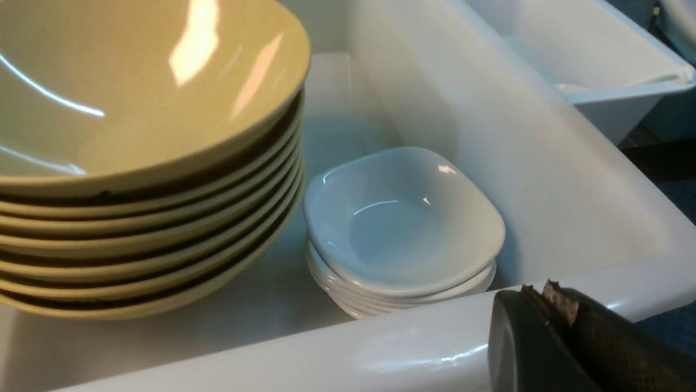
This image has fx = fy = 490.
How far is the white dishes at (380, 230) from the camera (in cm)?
35.0
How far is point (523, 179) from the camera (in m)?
0.33
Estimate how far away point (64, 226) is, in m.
0.21
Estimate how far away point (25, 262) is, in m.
0.23
